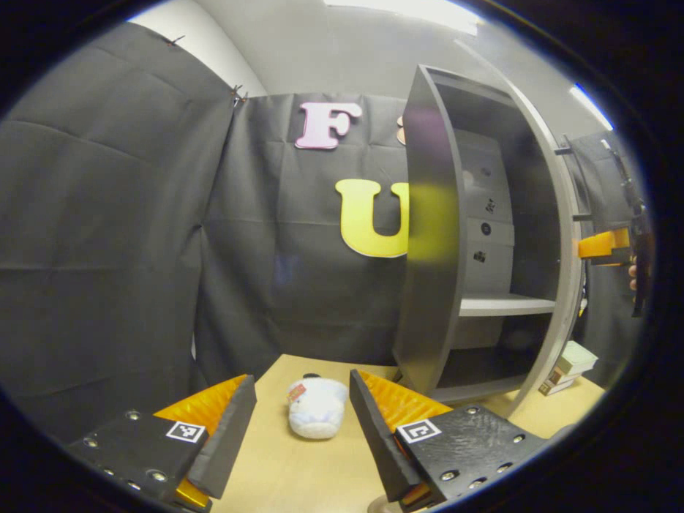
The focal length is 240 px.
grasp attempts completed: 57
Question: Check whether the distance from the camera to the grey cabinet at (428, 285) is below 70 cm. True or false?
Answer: True.

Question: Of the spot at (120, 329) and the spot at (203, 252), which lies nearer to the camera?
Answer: The spot at (120, 329).

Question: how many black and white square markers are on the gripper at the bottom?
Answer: there are two of them, one on each side.

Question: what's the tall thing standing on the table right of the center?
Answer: a grey open cabinet with a shelf

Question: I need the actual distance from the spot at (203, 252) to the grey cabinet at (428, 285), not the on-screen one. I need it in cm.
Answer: 79.6 cm.

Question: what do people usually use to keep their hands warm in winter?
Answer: gloves or mittens

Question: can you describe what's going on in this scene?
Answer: a gripper with two orange and black fingers is reaching over a light wooden table toward a small white object. black cloth hangs behind it with big colorful letters on it, and a shelving unit stands to the right.

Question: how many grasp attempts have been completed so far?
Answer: 57 grasp attempts have been completed.

